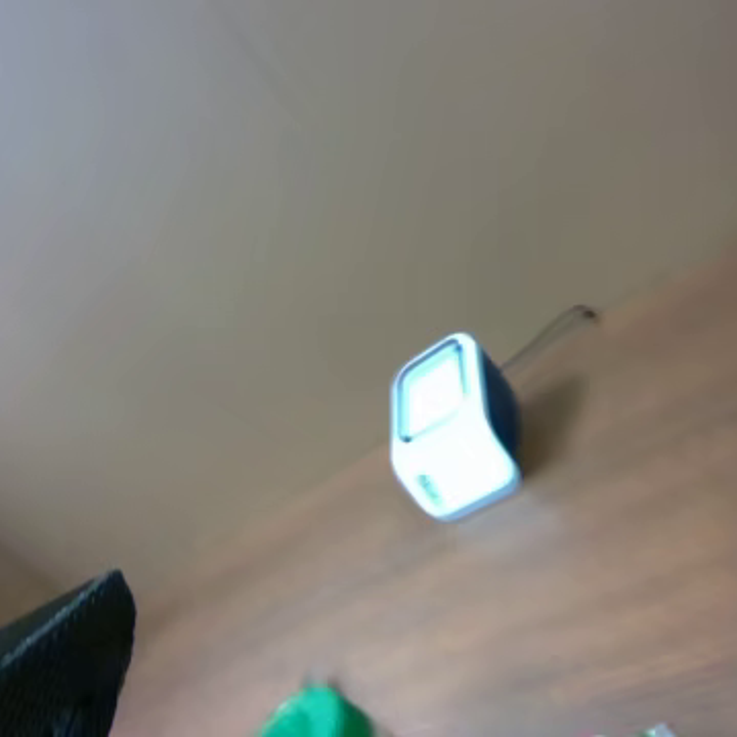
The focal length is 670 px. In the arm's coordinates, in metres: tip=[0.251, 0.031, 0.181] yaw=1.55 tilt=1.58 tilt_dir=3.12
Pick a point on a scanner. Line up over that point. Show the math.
Scanner: at (457, 426)
Where the gripper would land: below the image
Error right in the image: about -0.108 m
Error up in the image: about 0.365 m
Image right, in the arm's axes = (cos(yaw), sin(yaw)) = (cos(1.55), sin(1.55)) = (0.021, 1.000)
Image up, in the arm's axes = (-sin(yaw), cos(yaw)) = (-1.000, 0.021)
Move = error right * image right + error up * image up = -0.108 * (0.021, 1.000) + 0.365 * (-1.000, 0.021) = (-0.367, -0.100) m
New position = tip + move = (0.251, 0.031) + (-0.367, -0.100) = (-0.116, -0.069) m
Length of the move = sqrt((-0.367)^2 + (-0.100)^2) = 0.380 m
Already lined up (within 0.02 m)? 0.380 >= 0.02, so no
